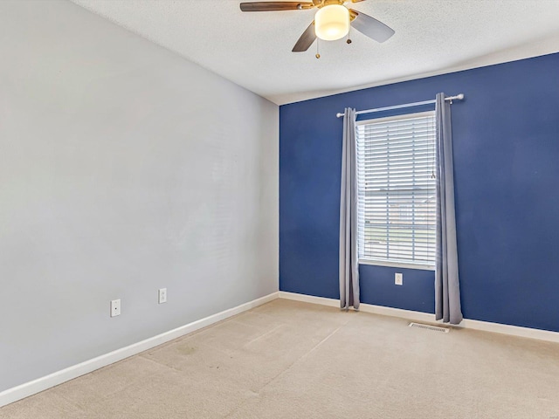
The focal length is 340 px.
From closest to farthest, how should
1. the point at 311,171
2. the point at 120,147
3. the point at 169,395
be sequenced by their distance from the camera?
the point at 169,395, the point at 120,147, the point at 311,171

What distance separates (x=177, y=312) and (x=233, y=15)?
238 cm

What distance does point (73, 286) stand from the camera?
2.23 meters

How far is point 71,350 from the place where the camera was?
87.3 inches

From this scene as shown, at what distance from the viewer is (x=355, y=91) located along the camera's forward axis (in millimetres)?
3846

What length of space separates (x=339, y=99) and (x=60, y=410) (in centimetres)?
368

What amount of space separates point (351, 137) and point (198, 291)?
7.46 ft

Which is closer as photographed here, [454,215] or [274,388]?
[274,388]

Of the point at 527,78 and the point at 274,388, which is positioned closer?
the point at 274,388

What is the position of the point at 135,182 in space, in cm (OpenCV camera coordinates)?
(-111, -21, 263)

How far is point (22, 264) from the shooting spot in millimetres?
1992

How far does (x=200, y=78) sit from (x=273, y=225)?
6.34 ft

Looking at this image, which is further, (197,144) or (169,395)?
(197,144)

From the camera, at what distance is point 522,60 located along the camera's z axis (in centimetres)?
299

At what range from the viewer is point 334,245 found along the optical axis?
156 inches

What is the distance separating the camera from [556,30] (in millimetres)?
2555

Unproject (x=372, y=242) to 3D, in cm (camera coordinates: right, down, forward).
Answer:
(103, 36, 377)

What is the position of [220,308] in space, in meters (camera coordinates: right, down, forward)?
(-0.59, 1.00, 3.42)

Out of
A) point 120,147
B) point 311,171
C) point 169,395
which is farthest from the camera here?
point 311,171

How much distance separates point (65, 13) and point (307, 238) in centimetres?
307

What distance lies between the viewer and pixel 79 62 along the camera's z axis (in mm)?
2277

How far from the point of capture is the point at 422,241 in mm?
3479

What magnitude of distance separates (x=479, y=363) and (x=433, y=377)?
1.53 ft
